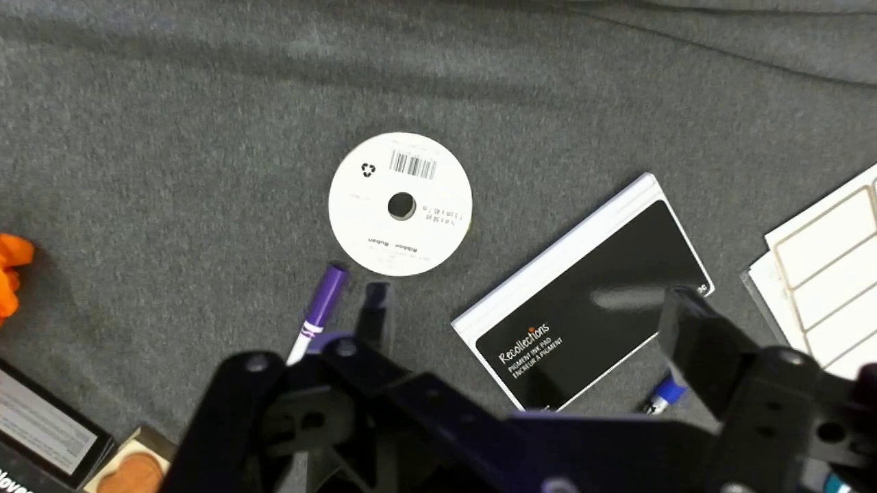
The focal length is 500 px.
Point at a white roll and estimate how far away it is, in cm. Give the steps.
Position in the image: (377, 213)
Opposite edges: (327, 204), (472, 204)
Apparent size = 472 - 327 = 145 px
Real size ≈ 10.1 cm
Distance from the camera = focal length × real size / apparent size = 500 × 10.1 / 145 = 34.8 cm
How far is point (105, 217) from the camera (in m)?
0.335
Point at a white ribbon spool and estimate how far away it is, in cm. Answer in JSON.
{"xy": [401, 233], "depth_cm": 35.8}
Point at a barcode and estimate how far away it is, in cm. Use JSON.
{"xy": [412, 165], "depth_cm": 34.6}
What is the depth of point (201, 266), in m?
0.356
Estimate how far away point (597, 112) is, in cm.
38.6
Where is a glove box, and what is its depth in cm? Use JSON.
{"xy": [41, 438], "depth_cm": 33.3}
